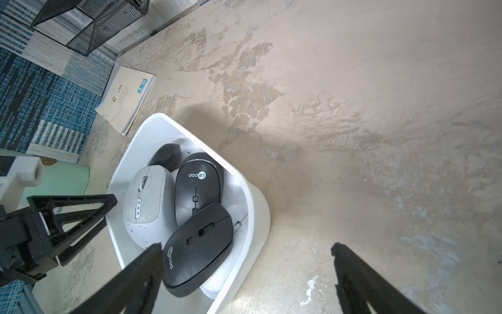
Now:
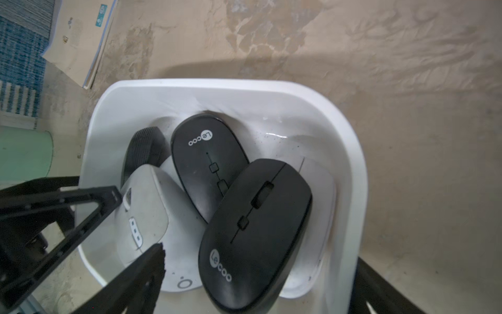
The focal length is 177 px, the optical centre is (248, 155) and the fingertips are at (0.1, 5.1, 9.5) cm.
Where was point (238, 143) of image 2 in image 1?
[219, 187]
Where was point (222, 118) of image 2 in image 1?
[216, 166]
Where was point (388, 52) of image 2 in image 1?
[314, 124]
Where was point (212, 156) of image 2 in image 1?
[197, 191]
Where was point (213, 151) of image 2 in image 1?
[200, 188]
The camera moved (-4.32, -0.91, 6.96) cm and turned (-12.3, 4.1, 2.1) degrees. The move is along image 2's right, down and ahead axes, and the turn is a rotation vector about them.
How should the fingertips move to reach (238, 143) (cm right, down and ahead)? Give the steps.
In image 1: (219, 187)
Lens distortion: small
Corrected for the turn = (219, 187) rotated by (12.3, -4.1, -2.1) degrees = (207, 150)
Shift in x = 207 − 238 = -31 px
Pixels from centre = 207 − 248 = -41 px
Depth = (focal length × move right − pixels from centre × move ahead) ÷ shift = (177 × (-4.32) − (-41) × 6.96) ÷ (-31) = (-764.64 − (-285.36)) ÷ (-31) = -479.28 ÷ (-31) = 15.5 cm
Right of the camera ≈ -0.8 cm
Down from the camera ≈ -0.9 cm
From the fingertips = (right, down, depth) − fingertips = (-0.8, -0.9, 15.5) − (0.1, 5.1, 9.5) = (-0.9, -6.0, 6.0) cm
If I closed now, would that point be between the fingertips? no
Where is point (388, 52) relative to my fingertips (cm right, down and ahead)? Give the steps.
In image 1: (314, 124)
Lens distortion: small
Corrected for the turn = (314, 124) rotated by (12.3, -4.1, -2.1) degrees = (302, 82)
Shift in x = 302 − 388 = -86 px
Pixels from centre = 302 − 248 = 54 px
Depth = (focal length × move right − pixels from centre × move ahead) ÷ shift = (177 × (-4.32) − 54 × 6.96) ÷ (-86) = (-764.64 − 375.84) ÷ (-86) = -1140.48 ÷ (-86) = 13.3 cm
Right of the camera ≈ 10.7 cm
Down from the camera ≈ -7.2 cm
From the fingertips = (right, down, depth) − fingertips = (10.7, -7.2, 13.3) − (0.1, 5.1, 9.5) = (10.6, -12.3, 3.8) cm
If I closed now, would that point be between the fingertips? no
